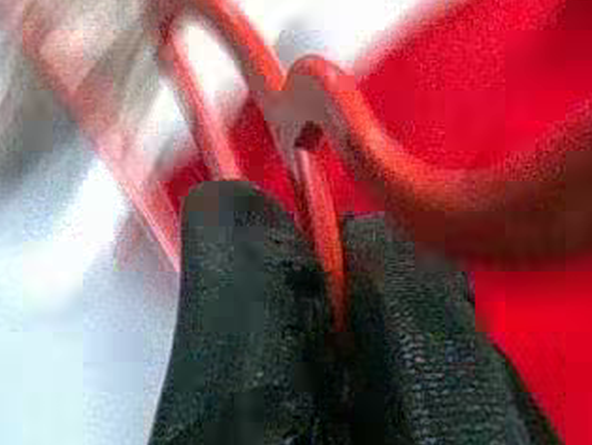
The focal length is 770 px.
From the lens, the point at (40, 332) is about 25.2 cm away.
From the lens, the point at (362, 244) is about 7.7 cm away.
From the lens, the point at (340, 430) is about 6.5 cm away.
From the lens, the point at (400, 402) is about 6.2 cm away.
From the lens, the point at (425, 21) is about 25.9 cm away.
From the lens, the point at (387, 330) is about 6.6 cm away.
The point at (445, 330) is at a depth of 6.7 cm.
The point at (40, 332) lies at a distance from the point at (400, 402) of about 21.3 cm.
